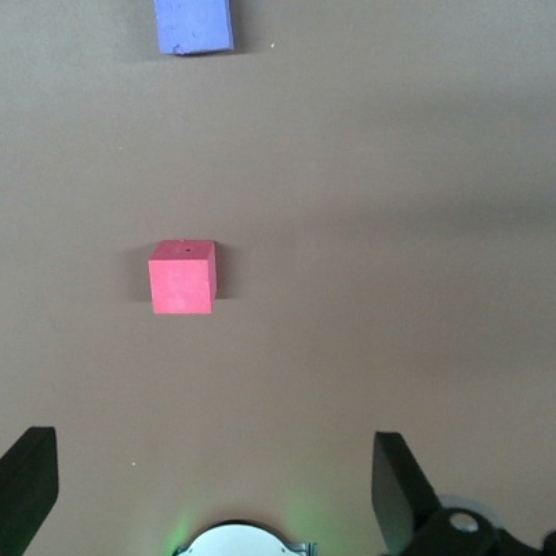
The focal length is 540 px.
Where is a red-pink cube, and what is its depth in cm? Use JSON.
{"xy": [181, 278], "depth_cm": 53.8}
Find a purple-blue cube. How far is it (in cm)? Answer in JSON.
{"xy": [191, 14], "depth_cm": 45.3}
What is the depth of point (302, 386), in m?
0.644
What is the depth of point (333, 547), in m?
0.731
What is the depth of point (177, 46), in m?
0.462
